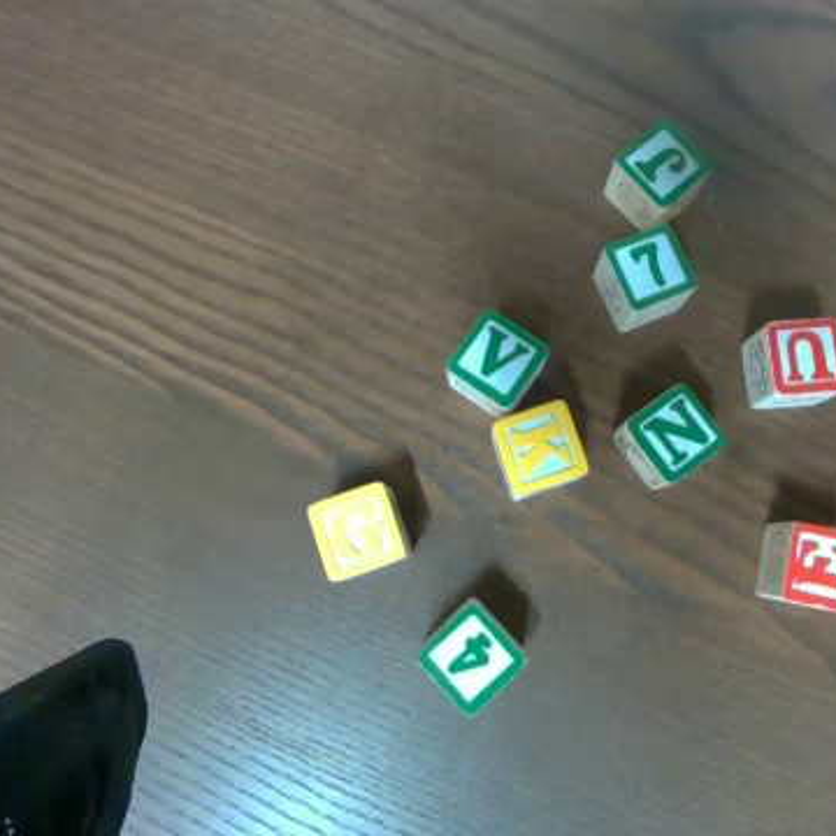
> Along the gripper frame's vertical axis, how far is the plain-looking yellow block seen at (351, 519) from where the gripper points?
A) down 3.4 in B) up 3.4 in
A
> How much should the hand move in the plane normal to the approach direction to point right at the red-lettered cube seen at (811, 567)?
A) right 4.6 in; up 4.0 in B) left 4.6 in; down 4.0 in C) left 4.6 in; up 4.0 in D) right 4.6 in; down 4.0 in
D
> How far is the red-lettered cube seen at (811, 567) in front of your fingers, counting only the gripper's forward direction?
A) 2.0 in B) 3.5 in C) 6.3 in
C
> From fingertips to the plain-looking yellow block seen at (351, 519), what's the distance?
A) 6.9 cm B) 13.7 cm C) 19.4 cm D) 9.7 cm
C
